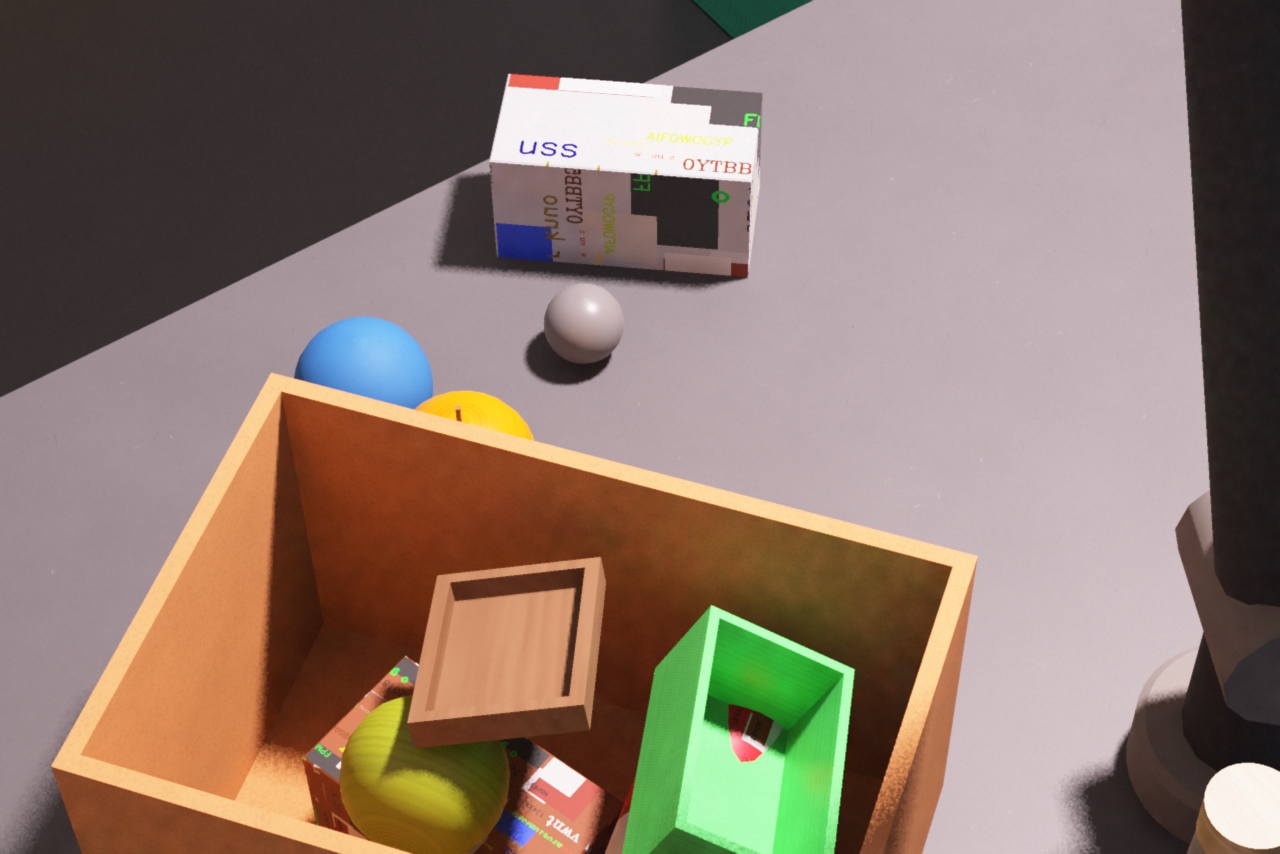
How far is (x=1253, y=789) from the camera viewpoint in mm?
797

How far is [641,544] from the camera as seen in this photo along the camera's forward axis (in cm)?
107.1

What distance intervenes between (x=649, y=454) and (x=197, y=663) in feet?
0.954

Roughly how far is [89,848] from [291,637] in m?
0.182

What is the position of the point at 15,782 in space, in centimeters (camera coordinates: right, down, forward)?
(-27.6, 15.7, 115.4)

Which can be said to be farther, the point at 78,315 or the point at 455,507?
the point at 78,315

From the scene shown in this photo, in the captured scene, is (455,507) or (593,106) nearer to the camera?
(455,507)

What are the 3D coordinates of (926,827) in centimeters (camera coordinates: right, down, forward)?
(12.2, 17.1, 111.2)

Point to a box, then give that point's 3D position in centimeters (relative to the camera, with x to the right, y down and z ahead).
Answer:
[626,174], at (-0.7, -12.5, 129.1)

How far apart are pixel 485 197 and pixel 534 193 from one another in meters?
0.074

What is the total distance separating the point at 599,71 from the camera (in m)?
2.598

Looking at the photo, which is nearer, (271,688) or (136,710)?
(136,710)

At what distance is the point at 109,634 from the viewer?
1203 mm

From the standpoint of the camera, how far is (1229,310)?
2.884 ft

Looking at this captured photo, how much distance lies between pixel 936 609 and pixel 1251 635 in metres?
0.122

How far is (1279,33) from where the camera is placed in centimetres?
76.8

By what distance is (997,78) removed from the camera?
4.692 feet

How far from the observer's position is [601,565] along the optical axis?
1057mm
